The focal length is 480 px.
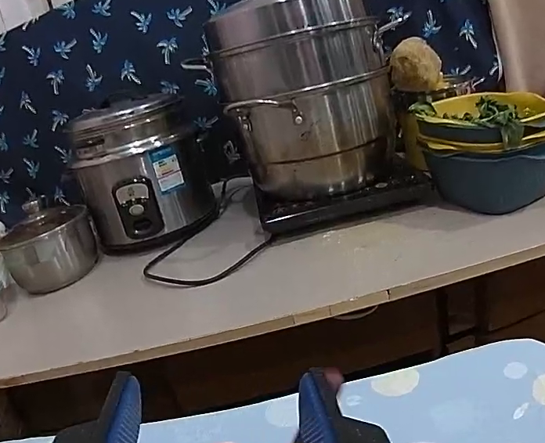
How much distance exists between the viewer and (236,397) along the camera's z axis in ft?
2.307

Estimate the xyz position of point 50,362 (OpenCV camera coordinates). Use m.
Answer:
(-0.286, 0.181, 0.563)

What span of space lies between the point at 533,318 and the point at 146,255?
69.3cm

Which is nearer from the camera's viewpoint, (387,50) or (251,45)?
(251,45)

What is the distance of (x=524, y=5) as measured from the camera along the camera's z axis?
0.869 metres

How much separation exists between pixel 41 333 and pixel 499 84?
100.4 cm

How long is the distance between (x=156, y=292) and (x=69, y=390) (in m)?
0.209

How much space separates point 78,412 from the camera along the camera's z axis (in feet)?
2.268

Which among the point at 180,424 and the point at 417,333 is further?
the point at 417,333

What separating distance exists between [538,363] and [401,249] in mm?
267

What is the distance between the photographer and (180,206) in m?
0.841

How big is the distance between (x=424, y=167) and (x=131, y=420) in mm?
770

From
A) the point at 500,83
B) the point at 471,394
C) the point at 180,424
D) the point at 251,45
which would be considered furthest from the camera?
the point at 500,83

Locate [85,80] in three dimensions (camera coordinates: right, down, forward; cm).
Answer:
(-40.9, -32.4, 99.9)

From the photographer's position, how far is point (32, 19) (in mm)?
935

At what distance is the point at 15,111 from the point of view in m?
1.012

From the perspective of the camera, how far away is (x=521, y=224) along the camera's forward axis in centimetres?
62.3

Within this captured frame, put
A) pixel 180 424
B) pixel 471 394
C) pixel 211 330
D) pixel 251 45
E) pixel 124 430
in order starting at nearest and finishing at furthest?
pixel 124 430 < pixel 471 394 < pixel 180 424 < pixel 211 330 < pixel 251 45

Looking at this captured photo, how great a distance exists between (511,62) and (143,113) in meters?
0.764

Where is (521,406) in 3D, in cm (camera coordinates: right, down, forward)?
(22.3, 15.4, 36.2)

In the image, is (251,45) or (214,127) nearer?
(251,45)

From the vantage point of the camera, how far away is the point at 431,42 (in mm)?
965

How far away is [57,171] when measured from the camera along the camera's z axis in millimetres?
1093
